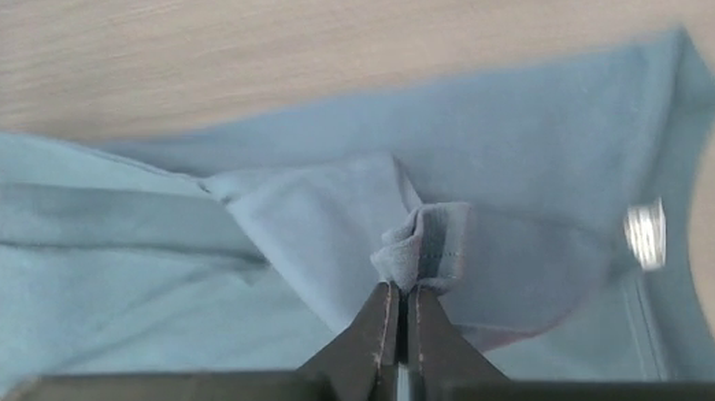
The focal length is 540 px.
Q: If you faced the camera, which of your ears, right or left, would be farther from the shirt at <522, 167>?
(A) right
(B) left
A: A
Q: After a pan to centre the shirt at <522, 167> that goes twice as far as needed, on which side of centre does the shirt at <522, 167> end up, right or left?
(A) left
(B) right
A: A
